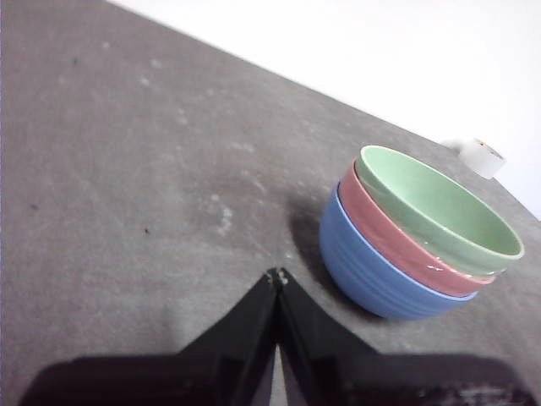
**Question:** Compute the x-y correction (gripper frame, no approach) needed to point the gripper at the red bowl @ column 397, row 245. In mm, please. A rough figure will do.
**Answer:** 85mm to the right; 51mm down

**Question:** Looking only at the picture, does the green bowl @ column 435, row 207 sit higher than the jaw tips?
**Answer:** yes

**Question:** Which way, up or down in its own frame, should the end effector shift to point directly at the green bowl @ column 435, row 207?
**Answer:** down

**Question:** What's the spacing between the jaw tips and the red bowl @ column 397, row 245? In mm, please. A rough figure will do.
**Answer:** 162mm

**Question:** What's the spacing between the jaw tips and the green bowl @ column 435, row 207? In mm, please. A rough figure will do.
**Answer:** 304mm

